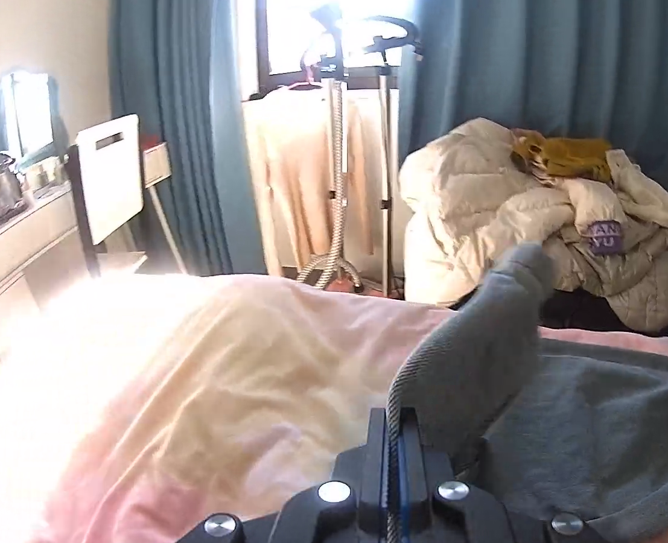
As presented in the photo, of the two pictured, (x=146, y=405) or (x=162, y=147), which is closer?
(x=146, y=405)

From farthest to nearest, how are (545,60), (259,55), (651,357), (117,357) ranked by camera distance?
(259,55) → (545,60) → (117,357) → (651,357)

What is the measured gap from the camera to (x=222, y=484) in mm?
252

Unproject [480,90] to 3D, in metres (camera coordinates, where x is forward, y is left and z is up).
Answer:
(1.082, -0.467, 0.634)

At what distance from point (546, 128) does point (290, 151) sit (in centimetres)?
86.5

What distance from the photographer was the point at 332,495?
0.072m

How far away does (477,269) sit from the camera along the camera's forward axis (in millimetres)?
791

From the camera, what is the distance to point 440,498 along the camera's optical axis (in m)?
0.067

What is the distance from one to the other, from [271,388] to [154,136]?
61.36 inches

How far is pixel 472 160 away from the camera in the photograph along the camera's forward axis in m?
0.904

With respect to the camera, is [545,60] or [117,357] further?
[545,60]

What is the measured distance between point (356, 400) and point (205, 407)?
139 mm

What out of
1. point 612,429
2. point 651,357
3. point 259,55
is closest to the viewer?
point 612,429

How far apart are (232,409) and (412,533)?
0.273 m

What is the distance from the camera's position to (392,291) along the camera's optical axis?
4.079ft

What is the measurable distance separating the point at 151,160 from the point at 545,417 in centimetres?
160.3

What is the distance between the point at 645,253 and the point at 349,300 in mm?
776

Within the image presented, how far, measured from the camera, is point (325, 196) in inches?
48.66

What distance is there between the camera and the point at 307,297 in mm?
429

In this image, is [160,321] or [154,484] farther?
[160,321]

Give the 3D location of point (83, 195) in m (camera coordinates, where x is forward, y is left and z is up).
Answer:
(0.841, 0.698, 0.232)

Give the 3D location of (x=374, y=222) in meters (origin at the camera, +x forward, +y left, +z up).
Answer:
(1.367, -0.147, 0.182)

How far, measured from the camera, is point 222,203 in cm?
150.9
